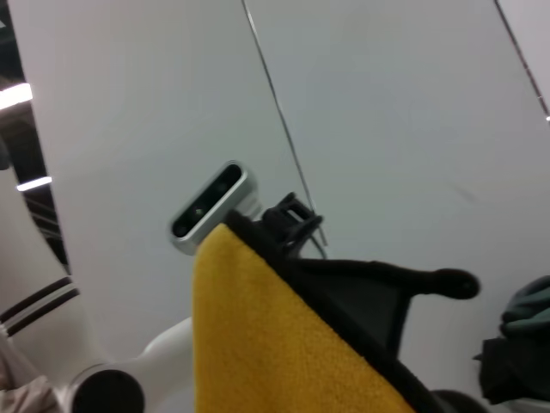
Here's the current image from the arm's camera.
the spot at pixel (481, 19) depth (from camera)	85.7 cm
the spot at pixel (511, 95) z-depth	82.3 cm
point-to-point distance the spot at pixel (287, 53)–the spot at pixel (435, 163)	30.3 cm
